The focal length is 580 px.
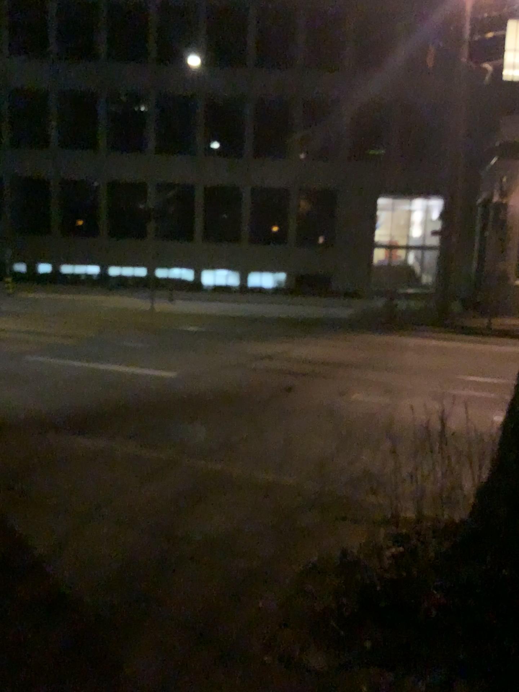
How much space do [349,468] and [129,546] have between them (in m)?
2.21

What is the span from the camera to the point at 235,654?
85.5 inches

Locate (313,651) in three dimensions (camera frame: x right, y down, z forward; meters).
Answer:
(0.20, 1.16, 2.15)

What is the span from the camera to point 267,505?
145 inches

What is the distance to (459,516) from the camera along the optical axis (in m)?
2.82

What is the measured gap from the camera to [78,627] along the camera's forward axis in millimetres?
2332

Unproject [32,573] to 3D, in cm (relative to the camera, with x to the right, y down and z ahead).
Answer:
(-104, 108, 268)

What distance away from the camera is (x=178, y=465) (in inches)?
177

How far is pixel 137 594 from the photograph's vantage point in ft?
8.32

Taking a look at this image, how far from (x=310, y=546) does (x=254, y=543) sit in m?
0.30

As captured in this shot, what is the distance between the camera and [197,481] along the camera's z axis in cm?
413

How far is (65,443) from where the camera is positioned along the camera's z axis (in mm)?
4938

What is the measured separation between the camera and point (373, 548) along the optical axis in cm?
281

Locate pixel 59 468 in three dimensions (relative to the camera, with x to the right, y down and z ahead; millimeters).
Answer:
(-1467, 953, 4297)
